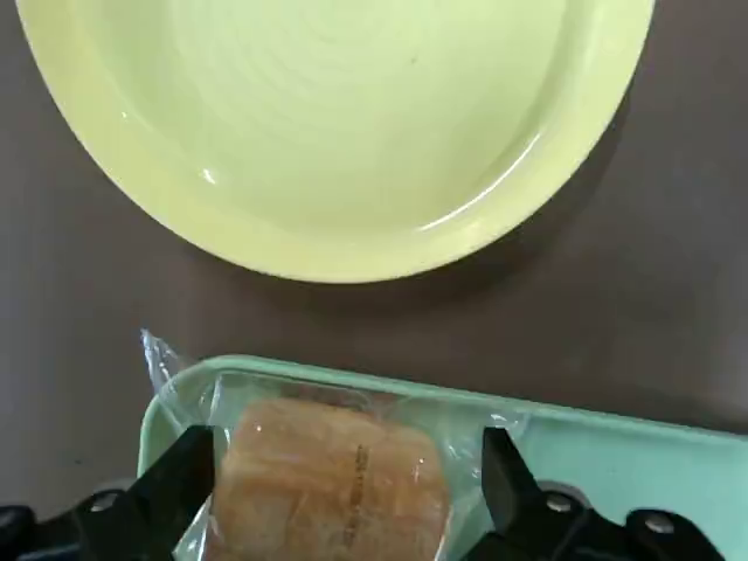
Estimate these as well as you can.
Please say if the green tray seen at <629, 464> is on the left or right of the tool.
The green tray seen at <629, 464>? right.

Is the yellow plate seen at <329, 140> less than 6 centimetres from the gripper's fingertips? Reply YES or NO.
NO

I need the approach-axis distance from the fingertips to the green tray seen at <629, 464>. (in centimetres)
Close to 2.3 centimetres.

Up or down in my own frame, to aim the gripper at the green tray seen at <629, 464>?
It's down.

